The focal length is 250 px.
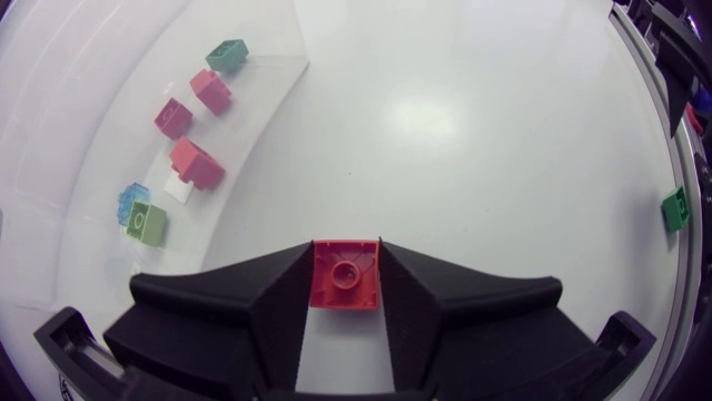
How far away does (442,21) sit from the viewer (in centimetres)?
18.8

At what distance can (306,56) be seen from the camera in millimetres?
195

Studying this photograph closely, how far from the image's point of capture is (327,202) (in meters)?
0.15

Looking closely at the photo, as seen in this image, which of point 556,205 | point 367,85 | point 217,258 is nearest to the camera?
point 556,205

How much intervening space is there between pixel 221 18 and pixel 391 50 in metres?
0.13

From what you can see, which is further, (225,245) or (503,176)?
(225,245)

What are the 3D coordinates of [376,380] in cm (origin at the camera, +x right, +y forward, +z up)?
(1.7, 10.4, -10.6)

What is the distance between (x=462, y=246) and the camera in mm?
121

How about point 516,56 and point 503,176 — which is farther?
point 516,56

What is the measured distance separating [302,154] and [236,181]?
0.05 m

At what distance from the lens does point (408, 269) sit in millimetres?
66

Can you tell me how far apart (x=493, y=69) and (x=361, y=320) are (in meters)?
0.20

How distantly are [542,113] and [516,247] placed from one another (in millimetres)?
101

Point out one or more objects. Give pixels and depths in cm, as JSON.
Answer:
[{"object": "red brick", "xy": [346, 282], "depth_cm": 10.7}]

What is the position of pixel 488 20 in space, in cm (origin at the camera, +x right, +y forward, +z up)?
(14.0, 18.0, 15.7)

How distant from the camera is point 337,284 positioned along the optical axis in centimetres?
10.5

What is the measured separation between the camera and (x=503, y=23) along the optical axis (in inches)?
6.89

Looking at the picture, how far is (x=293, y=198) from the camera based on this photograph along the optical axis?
0.506 ft
